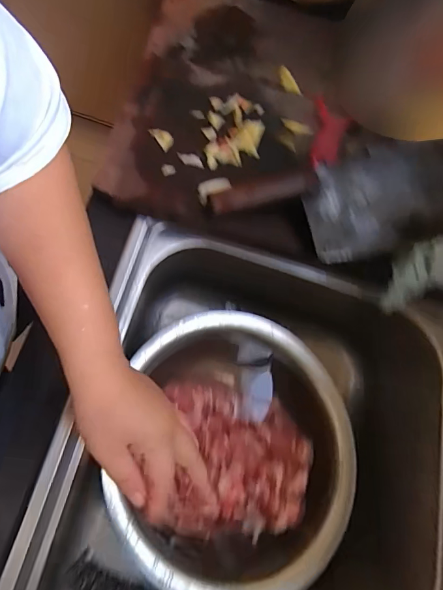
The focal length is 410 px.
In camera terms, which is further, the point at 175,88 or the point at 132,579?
the point at 132,579

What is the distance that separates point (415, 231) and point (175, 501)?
430 mm

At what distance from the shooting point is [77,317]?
0.309 meters

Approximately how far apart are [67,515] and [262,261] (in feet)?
1.354

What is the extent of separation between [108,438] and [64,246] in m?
0.146

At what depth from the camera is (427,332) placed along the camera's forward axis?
0.561 m

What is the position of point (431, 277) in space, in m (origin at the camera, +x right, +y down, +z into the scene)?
(0.222, -0.028, 0.484)

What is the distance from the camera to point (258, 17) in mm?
565

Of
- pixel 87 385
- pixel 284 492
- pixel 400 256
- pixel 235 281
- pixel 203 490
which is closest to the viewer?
pixel 87 385

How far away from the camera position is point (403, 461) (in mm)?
585

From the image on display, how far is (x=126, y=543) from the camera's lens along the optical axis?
497 mm

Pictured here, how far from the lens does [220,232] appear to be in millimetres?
488

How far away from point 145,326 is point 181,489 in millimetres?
219

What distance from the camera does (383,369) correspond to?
0.616 m

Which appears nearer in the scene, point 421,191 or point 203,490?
point 203,490

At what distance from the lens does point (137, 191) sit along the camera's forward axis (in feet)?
1.516

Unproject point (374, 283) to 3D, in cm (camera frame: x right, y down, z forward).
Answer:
(17.4, -2.2, 51.9)

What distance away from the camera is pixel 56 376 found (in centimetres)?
47.3

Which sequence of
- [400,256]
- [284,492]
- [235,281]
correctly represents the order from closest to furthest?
[400,256], [284,492], [235,281]

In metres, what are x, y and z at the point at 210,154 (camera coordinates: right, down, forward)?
(-0.015, -0.177, 0.486)

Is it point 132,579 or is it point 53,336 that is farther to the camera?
point 132,579

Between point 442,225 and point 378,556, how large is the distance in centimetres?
38.9

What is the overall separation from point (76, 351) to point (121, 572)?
0.398 meters
